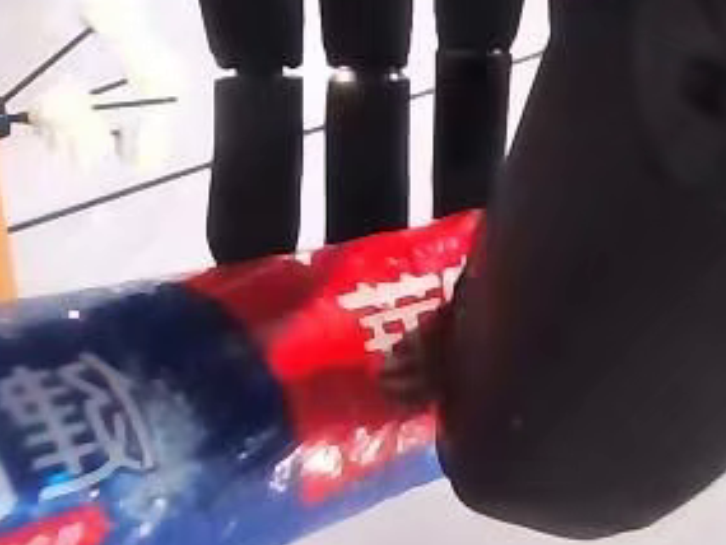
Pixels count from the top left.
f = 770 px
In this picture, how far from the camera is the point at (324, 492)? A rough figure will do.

9 cm

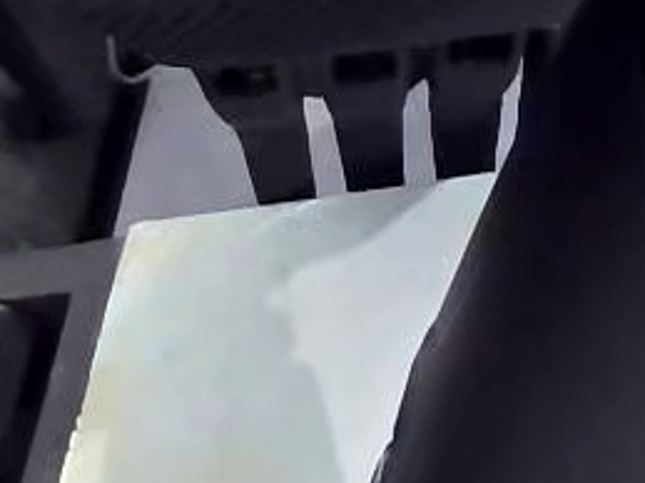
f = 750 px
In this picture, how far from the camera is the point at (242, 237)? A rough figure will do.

21 cm

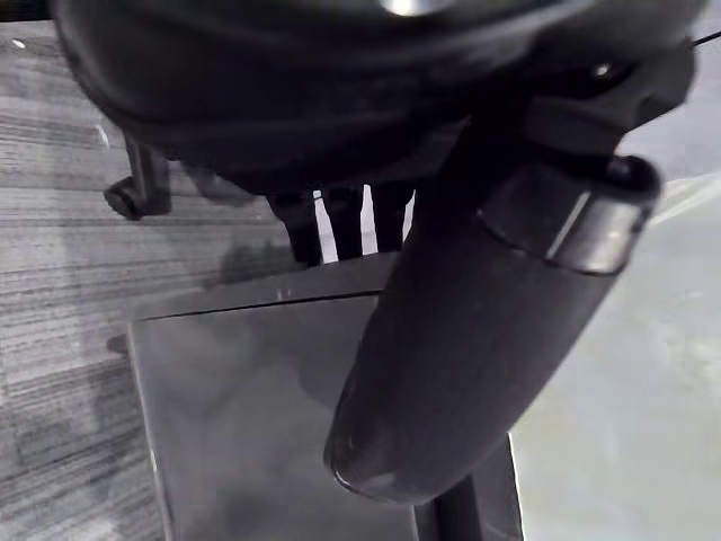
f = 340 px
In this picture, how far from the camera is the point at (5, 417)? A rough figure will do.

50 cm

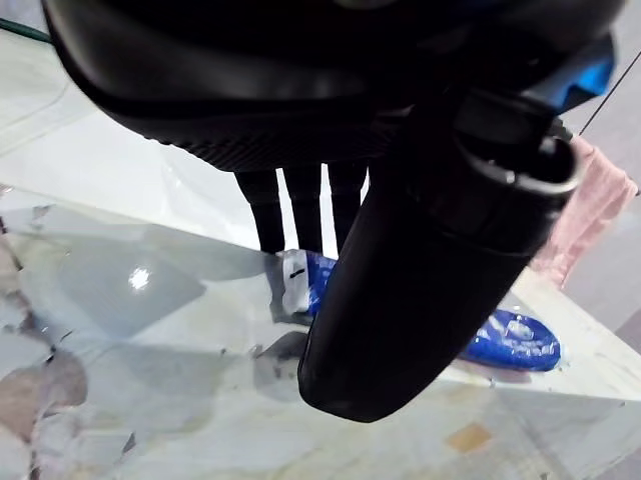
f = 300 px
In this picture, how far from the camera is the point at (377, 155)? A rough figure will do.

7 cm

